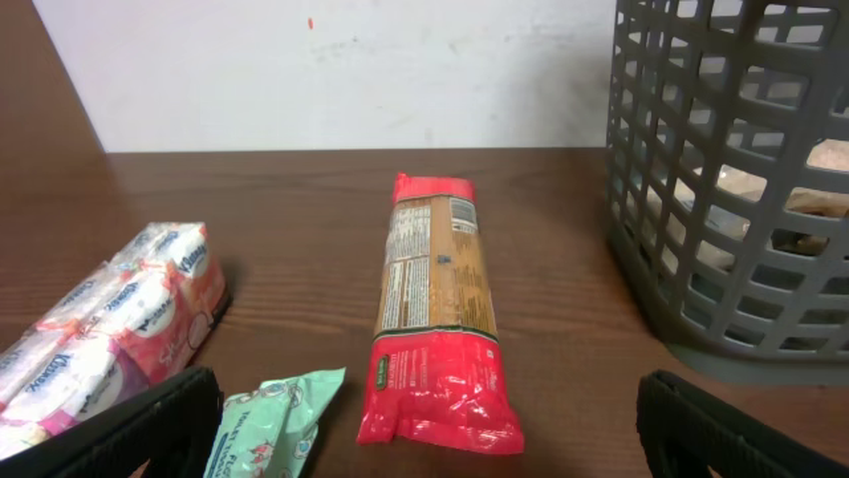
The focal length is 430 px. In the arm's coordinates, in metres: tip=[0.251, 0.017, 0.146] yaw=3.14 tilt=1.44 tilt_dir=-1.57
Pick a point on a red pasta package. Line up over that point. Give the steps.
Red pasta package: pixel (438, 404)
Spot straight below the gripper: below the image
Gap right in the image ≈ 0.002 m
Gap up in the image ≈ 0.090 m
Image right, in the arm's axes = (cos(yaw), sin(yaw)) = (cos(3.14), sin(3.14)) = (-1.000, 0.002)
Image up, in the arm's axes = (-sin(yaw), cos(yaw)) = (-0.002, -1.000)
Move = gap right × image right + gap up × image up = 0.002 × (-1.000, 0.002) + 0.090 × (-0.002, -1.000) = (-0.002, -0.090) m
New position = tip + move = (0.251, 0.017) + (-0.002, -0.090) = (0.249, -0.073) m
Distance to move = √((-0.002)² + (-0.090)²) = 0.090 m
Lined up before moving (within 0.02 m)? 0.090 ≥ 0.02, so no
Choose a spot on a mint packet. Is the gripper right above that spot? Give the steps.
Mint packet: pixel (269, 420)
Spot straight below the gripper: below the image
Gap right in the image ≈ -0.083 m
Gap up in the image ≈ 0.068 m
Image right, in the arm's axes = (cos(yaw), sin(yaw)) = (cos(3.14), sin(3.14)) = (-1.000, 0.002)
Image up, in the arm's axes = (-sin(yaw), cos(yaw)) = (-0.002, -1.000)
Move = gap right × image right + gap up × image up = -0.083 × (-1.000, 0.002) + 0.068 × (-0.002, -1.000) = (0.083, -0.068) m
New position = tip + move = (0.251, 0.017) + (0.083, -0.068) = (0.334, -0.051) m
Distance to move = √(0.083² + (-0.068)²) = 0.107 m
Lined up (within 0.02 m)? 0.107 ≥ 0.02, so no
